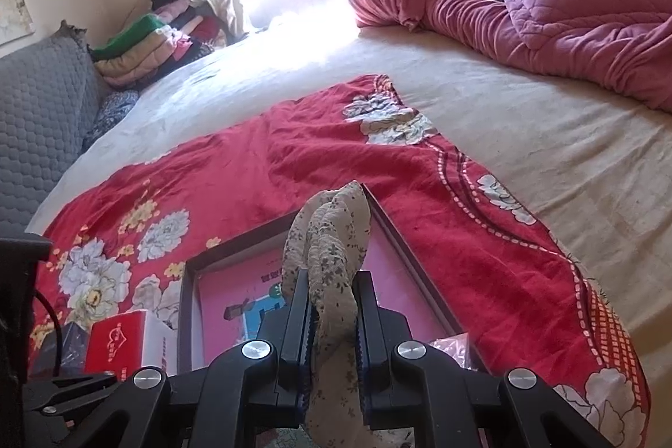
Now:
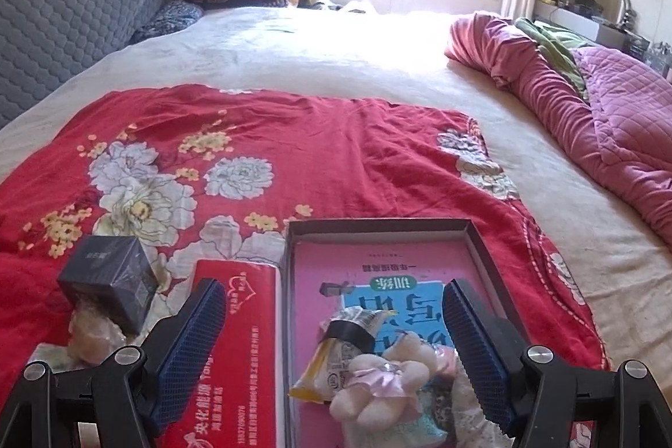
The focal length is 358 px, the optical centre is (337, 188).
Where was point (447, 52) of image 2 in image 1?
[357, 22]
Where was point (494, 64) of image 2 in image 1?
[397, 11]
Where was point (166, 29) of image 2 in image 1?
[108, 125]
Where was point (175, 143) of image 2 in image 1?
[116, 227]
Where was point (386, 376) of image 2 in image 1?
hidden
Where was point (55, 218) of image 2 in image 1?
[39, 330]
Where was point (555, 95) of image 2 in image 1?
[462, 8]
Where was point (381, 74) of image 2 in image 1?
[291, 75]
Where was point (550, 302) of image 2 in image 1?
[486, 238]
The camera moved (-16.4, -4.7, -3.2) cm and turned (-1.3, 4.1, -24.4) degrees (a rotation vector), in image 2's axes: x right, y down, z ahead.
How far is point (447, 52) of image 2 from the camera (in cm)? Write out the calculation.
Match in image 1: (357, 22)
Lens distortion: too large to triangulate
Depth: about 114.2 cm
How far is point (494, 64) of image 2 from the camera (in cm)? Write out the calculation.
Match in image 1: (397, 11)
Lens distortion: too large to triangulate
Depth: about 94.9 cm
